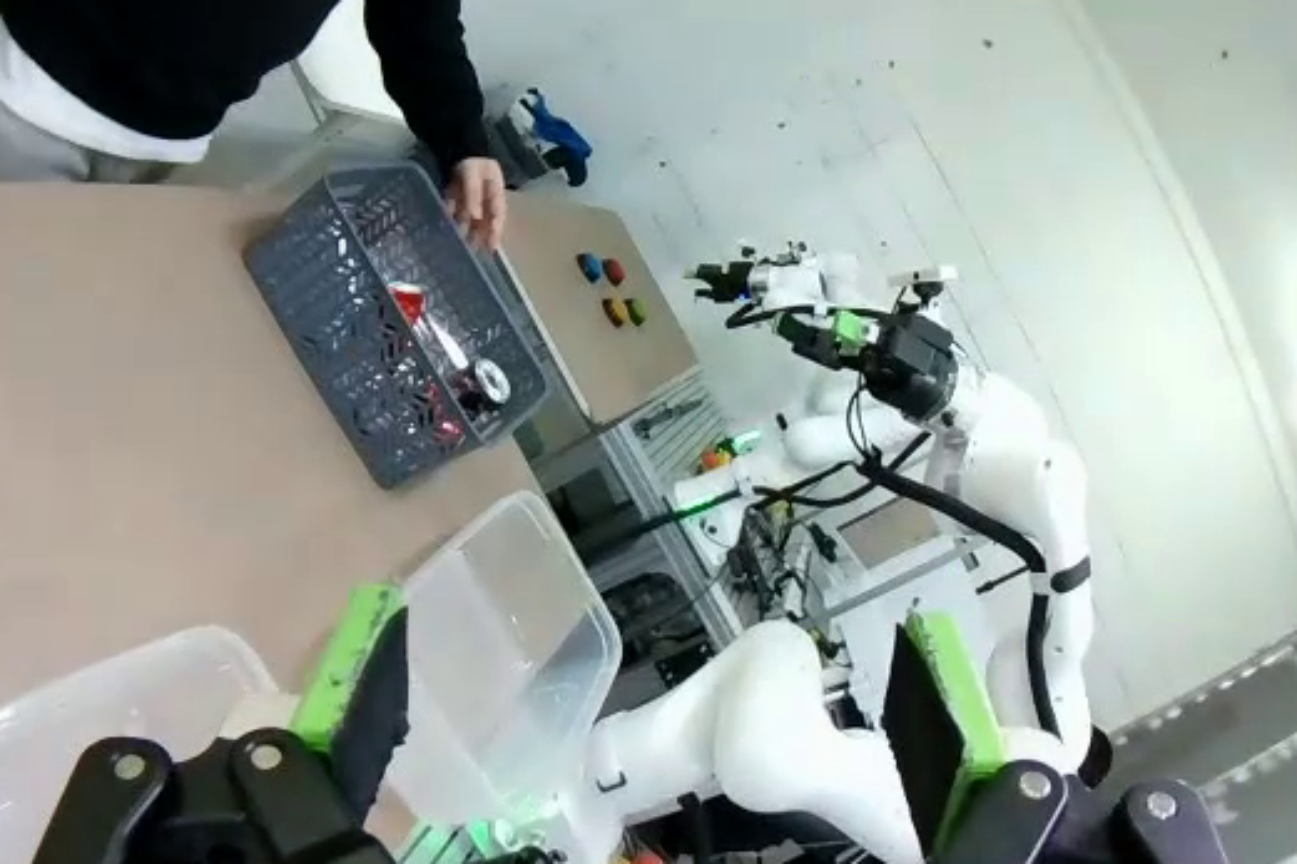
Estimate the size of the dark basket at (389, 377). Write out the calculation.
Real span ≈ 27.5 cm
Edges: (315, 185), (469, 447)
Span in the image = √((469 − 315)² + (447 − 185)²) = 304 px
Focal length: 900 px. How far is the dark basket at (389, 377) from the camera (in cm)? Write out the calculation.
Distance from the camera = focal length × real span / span in the image = 900 × 27.5 / 304 = 81.4 cm
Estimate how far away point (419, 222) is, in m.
0.99
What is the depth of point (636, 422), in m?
1.82
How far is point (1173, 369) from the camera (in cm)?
281.4
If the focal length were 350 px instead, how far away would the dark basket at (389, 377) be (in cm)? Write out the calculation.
Distance from the camera = focal length × real span / span in the image = 350 × 27.5 / 304 = 31.7 cm
